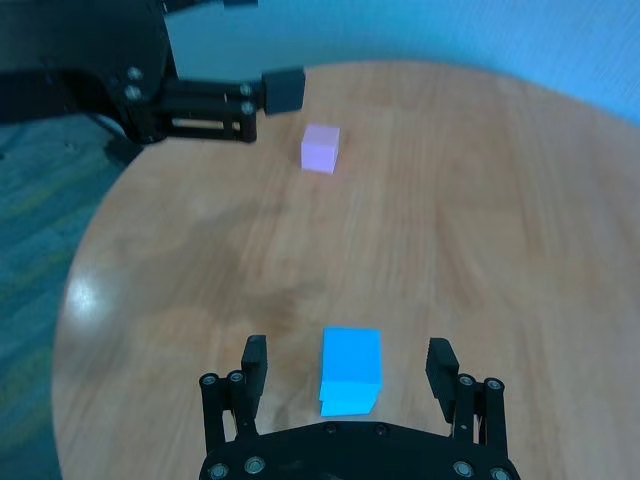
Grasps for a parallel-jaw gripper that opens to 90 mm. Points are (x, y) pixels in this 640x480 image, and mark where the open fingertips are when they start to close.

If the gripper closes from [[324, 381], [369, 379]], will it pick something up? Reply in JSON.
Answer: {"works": false, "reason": "too_narrow"}

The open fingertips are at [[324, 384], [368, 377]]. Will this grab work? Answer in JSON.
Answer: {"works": false, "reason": "too_narrow"}

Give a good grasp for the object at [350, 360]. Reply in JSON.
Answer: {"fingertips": [[300, 374], [392, 377]]}

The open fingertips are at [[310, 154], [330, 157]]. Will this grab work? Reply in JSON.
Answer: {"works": false, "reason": "too_narrow"}

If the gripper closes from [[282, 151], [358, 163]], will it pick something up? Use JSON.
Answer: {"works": true}

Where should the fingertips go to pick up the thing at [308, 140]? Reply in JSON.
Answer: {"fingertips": [[293, 152], [348, 160]]}

